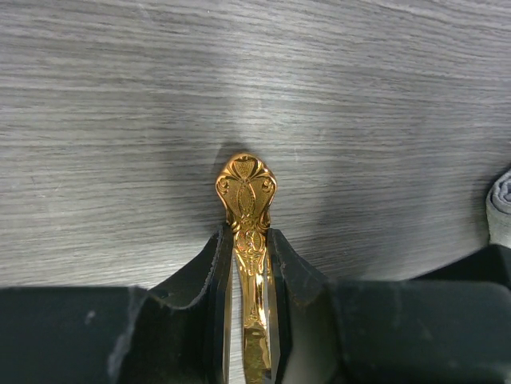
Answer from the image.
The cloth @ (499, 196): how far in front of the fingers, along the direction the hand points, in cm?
Around 4.2 cm to go.
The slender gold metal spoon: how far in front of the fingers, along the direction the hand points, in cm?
Around 1.0 cm to go.
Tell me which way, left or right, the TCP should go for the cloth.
From what I can see, right.
